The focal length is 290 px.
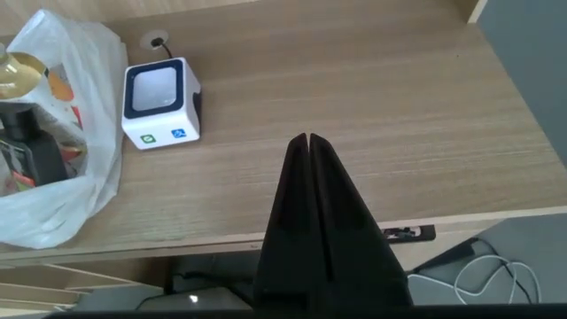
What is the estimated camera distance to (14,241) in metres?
0.351

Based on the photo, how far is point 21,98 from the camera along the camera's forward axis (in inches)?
13.61

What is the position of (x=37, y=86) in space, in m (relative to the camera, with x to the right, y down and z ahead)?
(-0.306, -0.090, 0.361)

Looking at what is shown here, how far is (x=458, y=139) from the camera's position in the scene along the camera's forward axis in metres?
0.400

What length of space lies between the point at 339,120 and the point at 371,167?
0.085 m

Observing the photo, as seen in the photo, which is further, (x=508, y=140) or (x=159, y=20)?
(x=159, y=20)

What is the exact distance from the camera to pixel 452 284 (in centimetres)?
92.5

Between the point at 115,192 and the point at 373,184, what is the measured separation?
34.1 cm

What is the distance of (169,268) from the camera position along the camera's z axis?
3.297 feet

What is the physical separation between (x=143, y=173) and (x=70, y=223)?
10.7 cm

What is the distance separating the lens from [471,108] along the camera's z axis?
42.3cm

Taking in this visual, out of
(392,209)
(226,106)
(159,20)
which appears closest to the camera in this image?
(392,209)

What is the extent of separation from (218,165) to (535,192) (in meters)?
0.406

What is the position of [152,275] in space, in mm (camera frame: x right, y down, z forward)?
(-444, 403, 991)

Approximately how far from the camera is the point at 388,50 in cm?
48.4

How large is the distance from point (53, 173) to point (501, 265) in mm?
1216

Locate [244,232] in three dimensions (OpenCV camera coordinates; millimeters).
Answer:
(-46, 90, 351)

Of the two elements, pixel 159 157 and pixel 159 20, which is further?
pixel 159 20

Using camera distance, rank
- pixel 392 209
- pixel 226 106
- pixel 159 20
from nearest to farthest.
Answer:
pixel 392 209
pixel 226 106
pixel 159 20

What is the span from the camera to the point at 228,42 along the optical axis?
518mm

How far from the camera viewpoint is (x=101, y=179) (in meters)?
0.396

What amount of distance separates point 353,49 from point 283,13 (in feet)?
0.520
